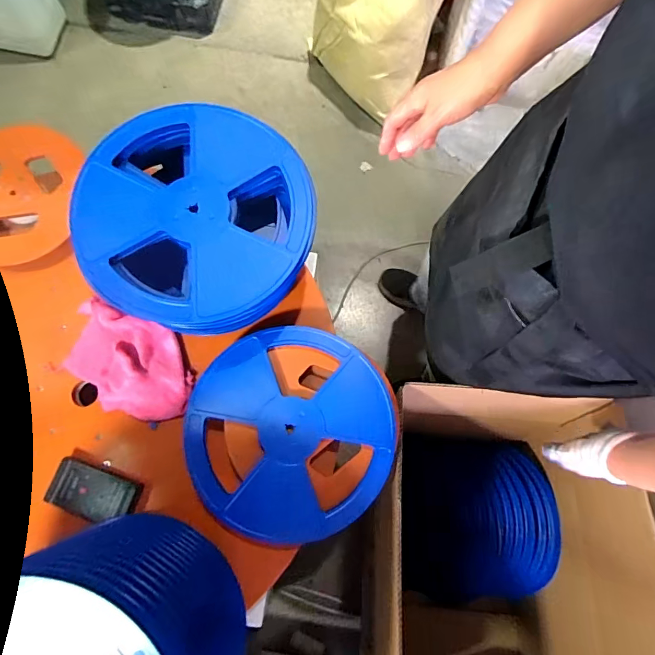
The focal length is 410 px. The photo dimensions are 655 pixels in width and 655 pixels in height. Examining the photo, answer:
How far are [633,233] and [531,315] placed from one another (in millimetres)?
203

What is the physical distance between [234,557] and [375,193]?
3.534 ft

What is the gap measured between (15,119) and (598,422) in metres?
1.686

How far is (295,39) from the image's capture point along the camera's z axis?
1406 millimetres

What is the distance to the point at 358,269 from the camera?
49.72 inches

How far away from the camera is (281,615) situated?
1.023 m

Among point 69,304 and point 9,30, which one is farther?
point 9,30

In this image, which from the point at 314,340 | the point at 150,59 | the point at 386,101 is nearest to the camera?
the point at 314,340

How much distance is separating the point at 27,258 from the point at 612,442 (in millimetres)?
929

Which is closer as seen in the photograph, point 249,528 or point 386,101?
point 249,528

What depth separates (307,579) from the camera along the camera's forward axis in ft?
3.533

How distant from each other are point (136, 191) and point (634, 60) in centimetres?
56.2

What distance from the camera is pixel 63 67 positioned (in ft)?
4.373

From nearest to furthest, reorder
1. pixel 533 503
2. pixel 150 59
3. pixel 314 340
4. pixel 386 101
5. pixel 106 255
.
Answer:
pixel 106 255
pixel 314 340
pixel 533 503
pixel 386 101
pixel 150 59

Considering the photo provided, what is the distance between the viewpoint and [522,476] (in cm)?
89.3

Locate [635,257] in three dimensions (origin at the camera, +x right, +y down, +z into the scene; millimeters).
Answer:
(152, -34, 202)

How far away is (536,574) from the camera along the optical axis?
2.658 ft

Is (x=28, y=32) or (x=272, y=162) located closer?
(x=272, y=162)

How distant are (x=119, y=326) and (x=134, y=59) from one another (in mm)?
1143

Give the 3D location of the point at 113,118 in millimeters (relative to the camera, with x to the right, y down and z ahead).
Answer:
(-683, -668, 1312)

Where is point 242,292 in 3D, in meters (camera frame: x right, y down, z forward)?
(-0.115, -0.047, 0.555)

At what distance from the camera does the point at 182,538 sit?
62.7 cm

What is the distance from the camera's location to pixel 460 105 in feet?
1.343
